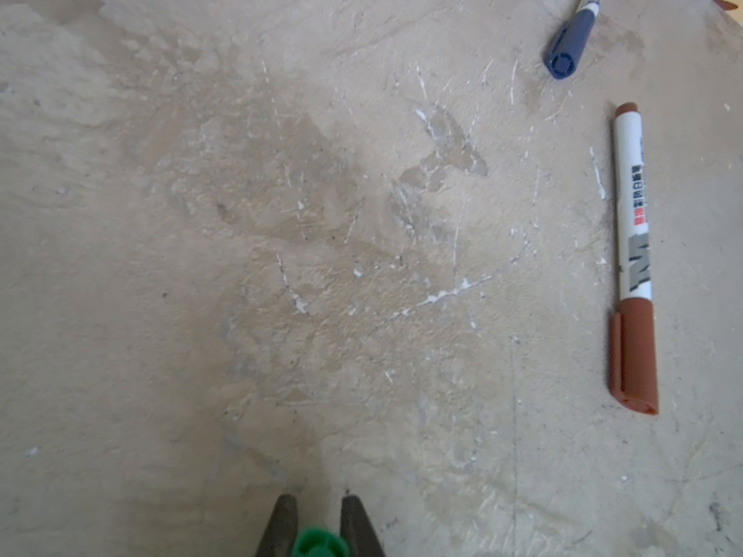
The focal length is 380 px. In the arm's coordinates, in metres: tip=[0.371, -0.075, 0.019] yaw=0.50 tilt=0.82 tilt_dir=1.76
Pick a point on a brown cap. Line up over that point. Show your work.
Brown cap: at (632, 361)
Going straight down, the gripper lands at: (313, 524)
Error right in the picture ≈ 0.128 m
Error up in the picture ≈ 0.043 m
Picture right, in the arm's axes = (cos(yaw), sin(yaw)) = (cos(0.50), sin(0.50)) = (0.878, 0.479)
Picture up, in the arm's axes = (-sin(yaw), cos(yaw)) = (-0.479, 0.878)
Move = error right × picture right + error up × picture up = 0.128 × (0.878, 0.479) + 0.043 × (-0.479, 0.878) = (0.092, 0.099) m
New position = tip + move = (0.371, -0.075) + (0.092, 0.099) = (0.463, 0.024) m
Distance to move = √(0.092² + 0.099²) = 0.135 m
Lined up before moving (within 0.02 m)? 0.135 ≥ 0.02, so no
